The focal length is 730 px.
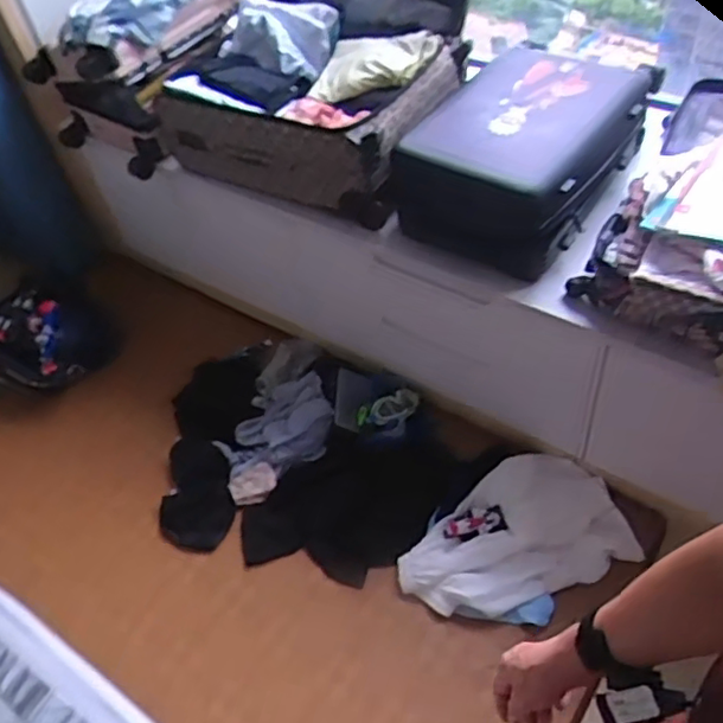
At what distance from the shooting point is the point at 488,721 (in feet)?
4.60

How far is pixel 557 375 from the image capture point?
1.51m

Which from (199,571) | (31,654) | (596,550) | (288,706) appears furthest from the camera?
(199,571)

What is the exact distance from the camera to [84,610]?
1.76m

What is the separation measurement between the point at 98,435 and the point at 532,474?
1.17 metres

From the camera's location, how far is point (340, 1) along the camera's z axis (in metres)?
1.83

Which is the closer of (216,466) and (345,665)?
(345,665)

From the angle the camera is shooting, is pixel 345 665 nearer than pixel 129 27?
Yes

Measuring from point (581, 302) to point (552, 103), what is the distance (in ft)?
1.40

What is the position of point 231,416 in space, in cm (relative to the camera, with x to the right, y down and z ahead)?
(-36.0, 15.3, 201.8)

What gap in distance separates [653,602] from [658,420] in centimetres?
91.9

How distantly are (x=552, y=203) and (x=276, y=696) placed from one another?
112.1 cm

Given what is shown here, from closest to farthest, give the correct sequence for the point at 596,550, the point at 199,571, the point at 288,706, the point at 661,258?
the point at 661,258
the point at 288,706
the point at 596,550
the point at 199,571

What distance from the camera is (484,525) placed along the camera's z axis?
1644 mm

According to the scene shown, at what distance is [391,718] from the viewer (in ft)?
4.69

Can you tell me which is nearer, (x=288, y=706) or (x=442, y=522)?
(x=288, y=706)

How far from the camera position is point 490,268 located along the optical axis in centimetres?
148.3

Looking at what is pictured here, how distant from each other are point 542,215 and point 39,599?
58.23 inches

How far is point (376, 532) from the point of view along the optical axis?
1.78 meters

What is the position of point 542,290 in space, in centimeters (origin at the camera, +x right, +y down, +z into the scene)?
(36.4, -14.2, 146.7)

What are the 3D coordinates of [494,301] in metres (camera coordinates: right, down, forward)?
(0.269, -0.121, 1.467)

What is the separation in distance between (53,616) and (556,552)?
1.20m

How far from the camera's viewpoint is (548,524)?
5.382 ft
